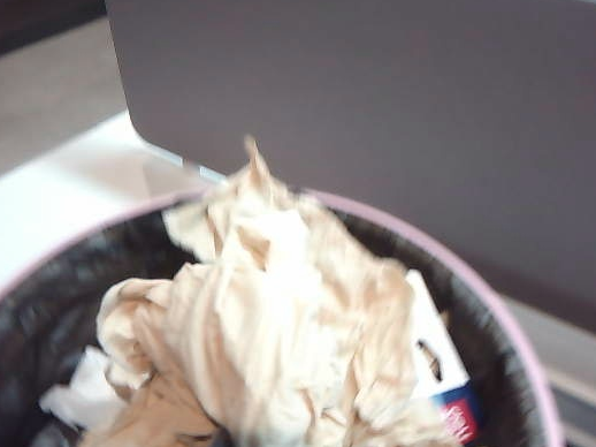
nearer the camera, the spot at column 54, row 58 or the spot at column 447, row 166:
the spot at column 447, row 166
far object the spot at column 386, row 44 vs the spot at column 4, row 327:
the spot at column 386, row 44
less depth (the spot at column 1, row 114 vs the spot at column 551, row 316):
the spot at column 551, row 316
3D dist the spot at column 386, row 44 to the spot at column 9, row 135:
216 centimetres
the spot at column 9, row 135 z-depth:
219 centimetres
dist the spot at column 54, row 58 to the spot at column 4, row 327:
295 centimetres
